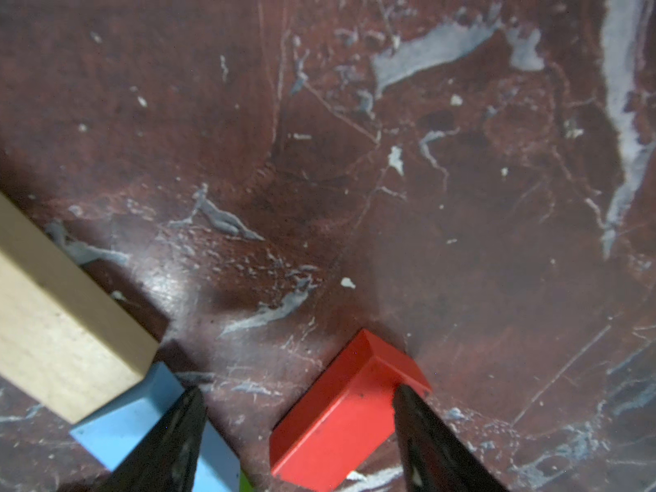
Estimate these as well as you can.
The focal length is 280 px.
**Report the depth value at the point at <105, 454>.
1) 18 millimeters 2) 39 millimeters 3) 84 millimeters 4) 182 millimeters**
3

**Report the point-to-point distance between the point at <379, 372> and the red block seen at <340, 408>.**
19 millimeters

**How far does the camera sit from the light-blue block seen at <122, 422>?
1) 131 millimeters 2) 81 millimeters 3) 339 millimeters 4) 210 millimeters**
2

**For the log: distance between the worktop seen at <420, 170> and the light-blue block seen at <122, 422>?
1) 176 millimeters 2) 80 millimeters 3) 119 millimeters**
3

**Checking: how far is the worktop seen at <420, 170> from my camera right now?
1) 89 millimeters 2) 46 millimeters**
1

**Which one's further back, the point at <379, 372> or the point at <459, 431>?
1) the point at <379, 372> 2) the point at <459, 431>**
2

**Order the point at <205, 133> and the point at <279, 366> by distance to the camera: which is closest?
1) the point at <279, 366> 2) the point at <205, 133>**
2

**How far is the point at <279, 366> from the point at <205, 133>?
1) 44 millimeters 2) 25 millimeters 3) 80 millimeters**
3

